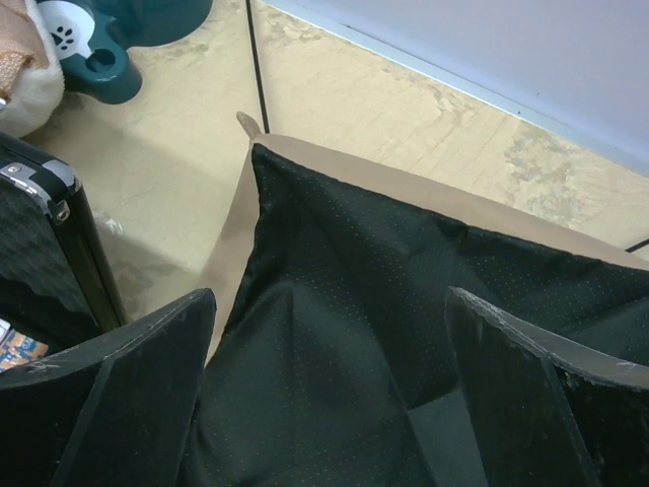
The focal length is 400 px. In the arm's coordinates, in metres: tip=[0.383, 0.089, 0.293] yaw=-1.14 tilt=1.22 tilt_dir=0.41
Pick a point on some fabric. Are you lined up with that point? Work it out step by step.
Fabric: at (332, 386)
Where the gripper would land if lowered vertically: (316, 350)
Gap right in the image ~ 0.014 m
Gap up in the image ~ -0.030 m
Image right, in the arm's axes = (cos(yaw), sin(yaw)) = (cos(-1.14), sin(-1.14)) = (0.418, -0.909)
Image up, in the arm's axes = (-sin(yaw), cos(yaw)) = (0.909, 0.418)
Move = gap right * image right + gap up * image up = 0.014 * (0.418, -0.909) + (-0.030) * (0.909, 0.418) = (-0.021, -0.025) m
New position = tip + move = (0.383, 0.089) + (-0.021, -0.025) = (0.362, 0.064) m
Distance to move = sqrt((-0.021)**2 + (-0.025)**2) = 0.033 m
Lined up (within 0.02 m)? 0.033 >= 0.02, so no
